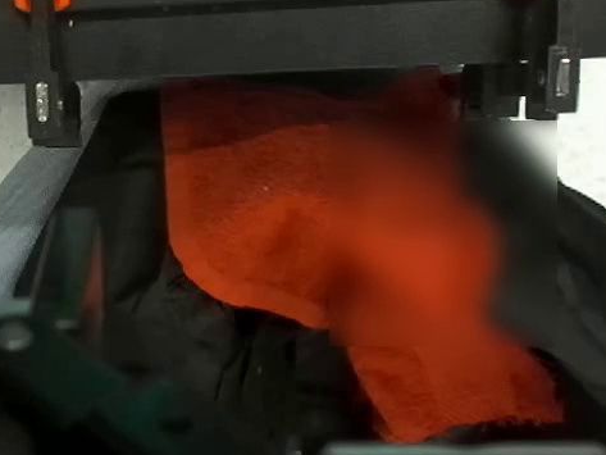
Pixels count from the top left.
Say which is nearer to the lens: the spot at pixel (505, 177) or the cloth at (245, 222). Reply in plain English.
Between the spot at pixel (505, 177) and the cloth at (245, 222), the one that comes first in depth is the cloth at (245, 222).

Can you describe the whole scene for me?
A piece of bright orange-red material lies over crumpled black material. Dark mechanical parts show along the top and at the lower left, and there are pale areas near the edges. Part of the picture, right of the middle, is heavily blurred.

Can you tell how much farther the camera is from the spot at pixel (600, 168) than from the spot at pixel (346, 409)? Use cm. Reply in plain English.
The additional distance from the camera to the spot at pixel (600, 168), beyond the spot at pixel (346, 409), is 62.3 cm.

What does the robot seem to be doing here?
It seems to be handling or getting ready to pick up some fabric.

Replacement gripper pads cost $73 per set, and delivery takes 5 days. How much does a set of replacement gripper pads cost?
$73 per set

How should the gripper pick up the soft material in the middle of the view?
Pinch it gently by a loose edge and lift slowly so it doesn't snag or drag what's beneath it.

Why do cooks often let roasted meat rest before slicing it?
Resting helps the meat keep more of its juices when it is cut.

